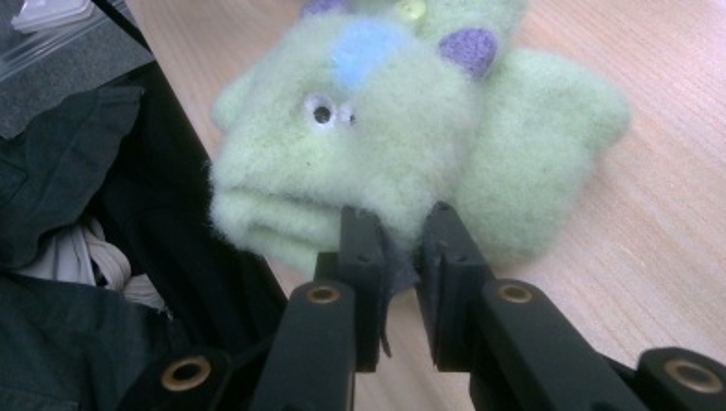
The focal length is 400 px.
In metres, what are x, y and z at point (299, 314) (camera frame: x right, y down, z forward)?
(-0.010, 0.017, 0.062)

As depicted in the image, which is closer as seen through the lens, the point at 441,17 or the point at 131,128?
the point at 441,17

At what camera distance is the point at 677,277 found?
11.6cm

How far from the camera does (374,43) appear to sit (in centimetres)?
10.6

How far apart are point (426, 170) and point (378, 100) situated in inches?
0.97

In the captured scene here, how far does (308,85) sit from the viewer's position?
0.106m

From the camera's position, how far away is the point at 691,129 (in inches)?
5.23

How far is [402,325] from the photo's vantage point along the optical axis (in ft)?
0.392

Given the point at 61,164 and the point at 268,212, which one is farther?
the point at 61,164

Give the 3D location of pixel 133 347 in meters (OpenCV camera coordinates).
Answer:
(-0.115, 0.071, 0.197)

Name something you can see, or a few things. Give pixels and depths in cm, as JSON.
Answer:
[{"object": "plush toy", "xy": [373, 139], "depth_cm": 10.3}]

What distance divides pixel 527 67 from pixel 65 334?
0.242 meters

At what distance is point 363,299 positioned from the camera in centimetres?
7.1

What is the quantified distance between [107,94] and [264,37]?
0.535 ft

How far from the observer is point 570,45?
151mm

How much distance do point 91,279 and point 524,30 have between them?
0.834 ft

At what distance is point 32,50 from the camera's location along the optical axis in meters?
1.057

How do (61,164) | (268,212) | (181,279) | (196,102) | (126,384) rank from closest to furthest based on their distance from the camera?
(268,212) < (196,102) < (126,384) < (181,279) < (61,164)
